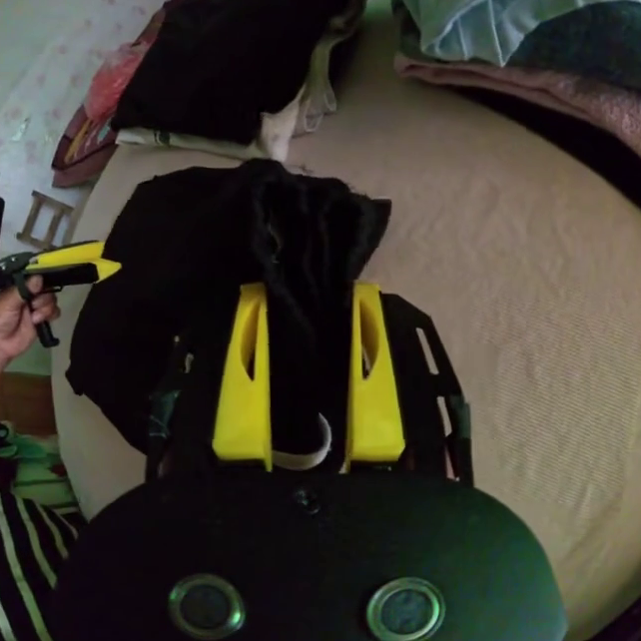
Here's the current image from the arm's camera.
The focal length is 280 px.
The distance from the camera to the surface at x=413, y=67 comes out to 170 millimetres.
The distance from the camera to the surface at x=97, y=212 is 425 millimetres.
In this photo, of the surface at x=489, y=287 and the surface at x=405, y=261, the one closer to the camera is the surface at x=489, y=287.
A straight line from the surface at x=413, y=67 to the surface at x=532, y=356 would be 239 millimetres long.
